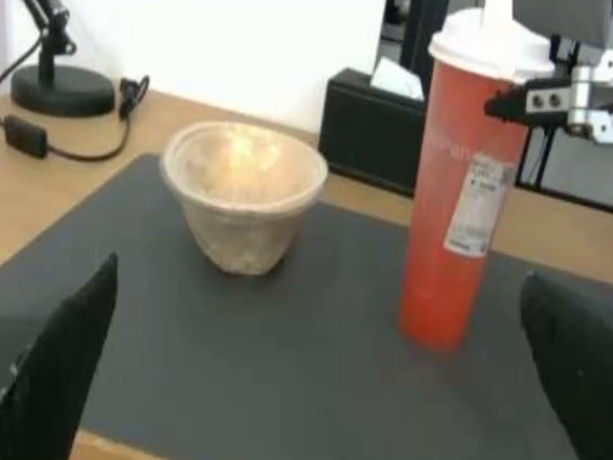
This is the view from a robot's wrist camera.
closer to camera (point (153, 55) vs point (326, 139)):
point (326, 139)
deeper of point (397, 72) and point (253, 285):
point (397, 72)
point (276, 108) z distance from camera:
0.92m
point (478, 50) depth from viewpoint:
0.37m
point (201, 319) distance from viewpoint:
0.41m
